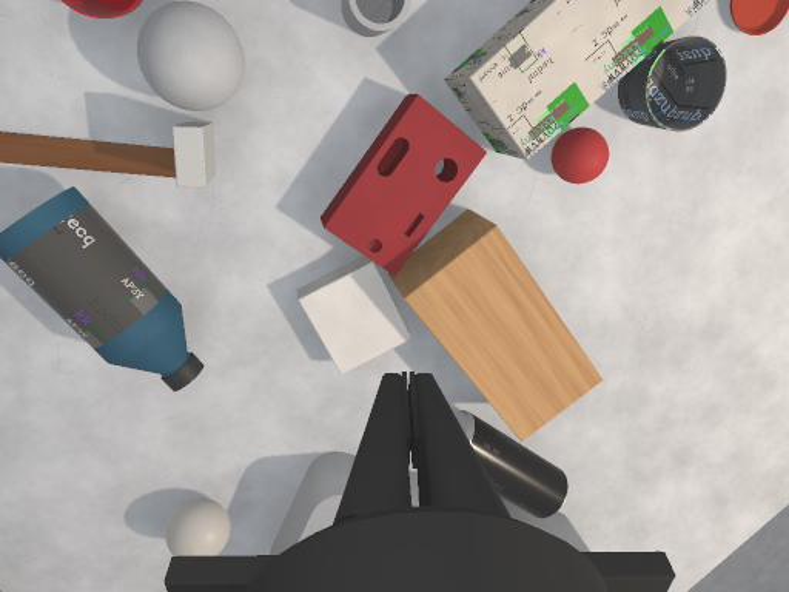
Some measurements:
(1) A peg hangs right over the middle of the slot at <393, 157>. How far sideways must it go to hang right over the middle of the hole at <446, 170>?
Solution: 4 centimetres
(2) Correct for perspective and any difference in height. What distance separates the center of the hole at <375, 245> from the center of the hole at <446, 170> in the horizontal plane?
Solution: 8 centimetres
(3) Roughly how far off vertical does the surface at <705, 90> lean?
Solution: 4°
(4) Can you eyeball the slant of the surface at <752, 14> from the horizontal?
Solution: 0°
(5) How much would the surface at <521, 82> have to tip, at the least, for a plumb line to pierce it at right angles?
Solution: 0°
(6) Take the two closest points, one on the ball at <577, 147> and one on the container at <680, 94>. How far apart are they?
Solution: 3 centimetres
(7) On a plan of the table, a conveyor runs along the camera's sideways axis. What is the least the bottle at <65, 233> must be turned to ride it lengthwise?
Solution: 57°
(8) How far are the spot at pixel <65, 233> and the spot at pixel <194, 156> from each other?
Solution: 10 centimetres
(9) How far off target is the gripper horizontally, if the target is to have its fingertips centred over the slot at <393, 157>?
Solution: 6 centimetres
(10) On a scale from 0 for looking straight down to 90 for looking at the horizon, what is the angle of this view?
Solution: 22°
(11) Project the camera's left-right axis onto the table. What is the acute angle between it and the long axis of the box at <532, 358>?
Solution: 53°
